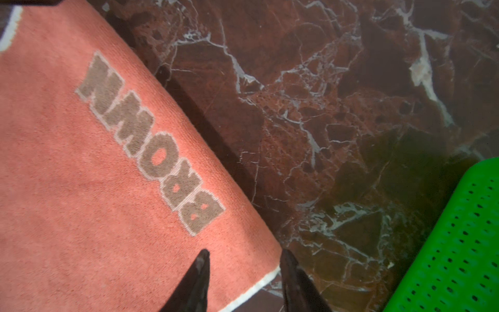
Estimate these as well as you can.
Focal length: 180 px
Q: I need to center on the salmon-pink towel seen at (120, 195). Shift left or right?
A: Left
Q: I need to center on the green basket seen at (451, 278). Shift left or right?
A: Right
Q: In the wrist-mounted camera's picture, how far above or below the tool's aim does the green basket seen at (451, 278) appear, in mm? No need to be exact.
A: Down by 43 mm
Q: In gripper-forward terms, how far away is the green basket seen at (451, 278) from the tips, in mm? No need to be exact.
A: About 13 mm
